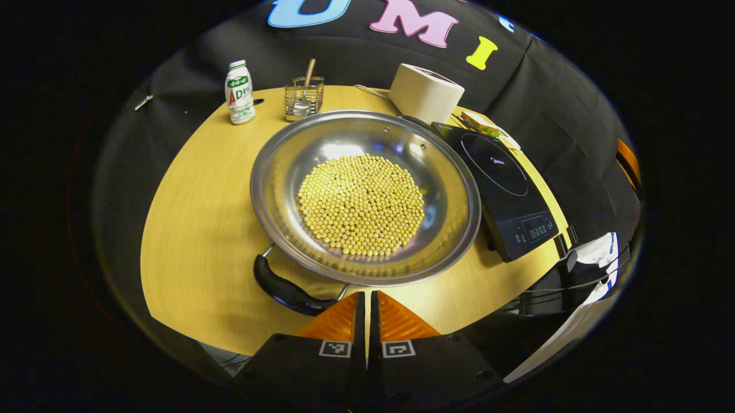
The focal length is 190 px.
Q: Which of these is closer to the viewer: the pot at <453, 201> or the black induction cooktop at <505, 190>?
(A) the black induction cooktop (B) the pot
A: (B) the pot
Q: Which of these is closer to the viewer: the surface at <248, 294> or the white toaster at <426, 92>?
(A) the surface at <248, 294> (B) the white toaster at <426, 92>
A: (A) the surface at <248, 294>
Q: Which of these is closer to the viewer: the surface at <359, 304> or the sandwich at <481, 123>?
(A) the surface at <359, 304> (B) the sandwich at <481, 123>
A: (A) the surface at <359, 304>
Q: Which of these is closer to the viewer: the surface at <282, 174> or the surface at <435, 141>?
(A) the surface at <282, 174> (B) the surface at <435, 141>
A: (A) the surface at <282, 174>
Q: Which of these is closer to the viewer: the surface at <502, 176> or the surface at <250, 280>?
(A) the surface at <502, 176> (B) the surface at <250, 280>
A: (B) the surface at <250, 280>
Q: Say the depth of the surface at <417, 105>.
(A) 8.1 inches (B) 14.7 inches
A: (B) 14.7 inches
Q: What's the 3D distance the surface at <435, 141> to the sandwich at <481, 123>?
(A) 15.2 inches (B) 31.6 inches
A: (A) 15.2 inches
